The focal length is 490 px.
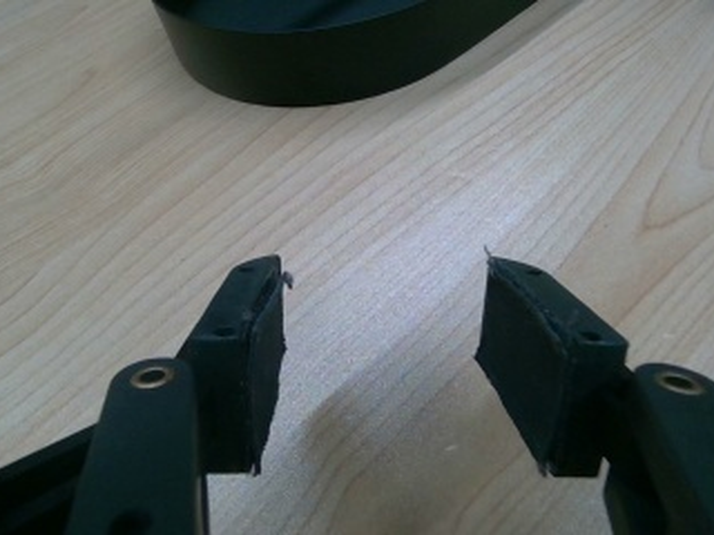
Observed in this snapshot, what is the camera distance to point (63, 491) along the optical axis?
62 millimetres

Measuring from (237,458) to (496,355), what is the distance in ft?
0.17

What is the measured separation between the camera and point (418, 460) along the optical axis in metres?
0.11

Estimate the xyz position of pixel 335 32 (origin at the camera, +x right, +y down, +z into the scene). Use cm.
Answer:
(-0.7, -7.9, 16.1)

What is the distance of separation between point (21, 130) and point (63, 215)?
6.2 cm

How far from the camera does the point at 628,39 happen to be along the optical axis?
18.4 centimetres

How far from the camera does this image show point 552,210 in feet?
0.48

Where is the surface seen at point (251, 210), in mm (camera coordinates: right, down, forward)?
(-35, -19, 159)

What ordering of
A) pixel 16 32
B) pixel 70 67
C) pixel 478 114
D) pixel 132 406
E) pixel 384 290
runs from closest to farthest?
pixel 132 406
pixel 384 290
pixel 478 114
pixel 70 67
pixel 16 32

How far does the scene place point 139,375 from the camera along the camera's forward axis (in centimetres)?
6.9

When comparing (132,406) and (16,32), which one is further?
(16,32)

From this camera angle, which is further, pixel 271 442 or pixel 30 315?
pixel 30 315

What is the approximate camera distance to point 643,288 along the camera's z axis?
130mm

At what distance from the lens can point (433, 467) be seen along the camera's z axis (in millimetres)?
111

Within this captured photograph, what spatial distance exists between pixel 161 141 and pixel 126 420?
14.8cm

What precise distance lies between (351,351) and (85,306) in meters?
0.08

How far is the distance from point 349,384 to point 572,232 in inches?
3.04

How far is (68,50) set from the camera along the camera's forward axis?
0.750 feet

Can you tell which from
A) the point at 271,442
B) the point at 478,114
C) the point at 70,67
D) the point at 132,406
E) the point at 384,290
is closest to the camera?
the point at 132,406

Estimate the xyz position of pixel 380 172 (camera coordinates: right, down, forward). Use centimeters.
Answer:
(0.8, -3.2, 16.2)

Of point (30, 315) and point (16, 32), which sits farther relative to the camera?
point (16, 32)

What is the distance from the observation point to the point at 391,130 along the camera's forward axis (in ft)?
0.57

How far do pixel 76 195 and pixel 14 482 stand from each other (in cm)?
13.8
